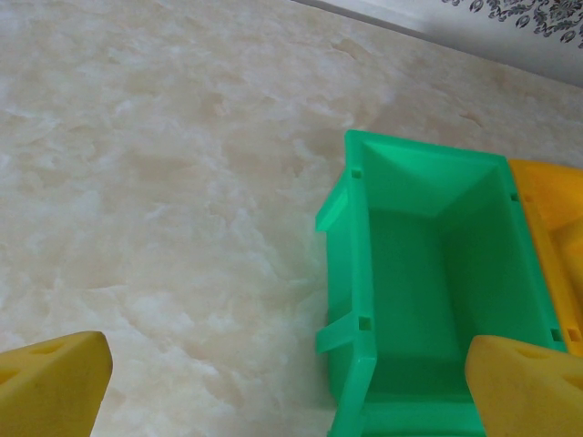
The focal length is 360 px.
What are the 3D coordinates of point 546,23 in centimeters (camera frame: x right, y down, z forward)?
(30.6, -23.3, 41.7)

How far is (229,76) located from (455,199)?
0.233 meters

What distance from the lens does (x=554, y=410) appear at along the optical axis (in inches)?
2.60

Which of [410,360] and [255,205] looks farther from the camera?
[255,205]

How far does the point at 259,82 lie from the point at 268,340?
0.240 metres

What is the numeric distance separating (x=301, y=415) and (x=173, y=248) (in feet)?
0.460

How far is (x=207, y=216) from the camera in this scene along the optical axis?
273 mm

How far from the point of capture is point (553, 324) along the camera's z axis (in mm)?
197

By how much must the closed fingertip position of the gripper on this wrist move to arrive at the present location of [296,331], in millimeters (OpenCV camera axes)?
(7, 42, 153)

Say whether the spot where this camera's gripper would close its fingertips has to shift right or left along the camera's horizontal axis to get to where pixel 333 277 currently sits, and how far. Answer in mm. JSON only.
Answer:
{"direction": "right", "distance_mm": 34}

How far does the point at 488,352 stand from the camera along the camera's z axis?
85 millimetres

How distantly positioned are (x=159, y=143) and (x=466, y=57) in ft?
1.247

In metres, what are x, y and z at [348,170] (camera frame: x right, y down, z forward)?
(0.038, -0.031, 0.219)

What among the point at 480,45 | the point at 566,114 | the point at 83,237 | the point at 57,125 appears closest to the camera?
the point at 83,237

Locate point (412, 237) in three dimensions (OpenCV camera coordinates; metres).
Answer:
(0.105, 0.013, 0.298)

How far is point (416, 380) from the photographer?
246mm

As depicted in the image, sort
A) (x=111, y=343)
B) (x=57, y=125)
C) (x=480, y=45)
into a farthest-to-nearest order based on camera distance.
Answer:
(x=480, y=45) → (x=57, y=125) → (x=111, y=343)

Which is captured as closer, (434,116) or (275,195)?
(275,195)

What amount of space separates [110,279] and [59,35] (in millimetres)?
242

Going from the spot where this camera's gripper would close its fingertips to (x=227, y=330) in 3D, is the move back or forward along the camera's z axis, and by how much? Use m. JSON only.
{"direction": "forward", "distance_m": 0.145}

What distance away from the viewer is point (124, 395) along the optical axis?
210 mm

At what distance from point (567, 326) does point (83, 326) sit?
28.4 cm

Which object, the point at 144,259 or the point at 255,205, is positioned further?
the point at 255,205

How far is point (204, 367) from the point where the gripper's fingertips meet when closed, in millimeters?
153

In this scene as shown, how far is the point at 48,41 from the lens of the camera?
318mm

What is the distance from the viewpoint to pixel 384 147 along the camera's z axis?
233 mm

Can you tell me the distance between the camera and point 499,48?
17.74 inches
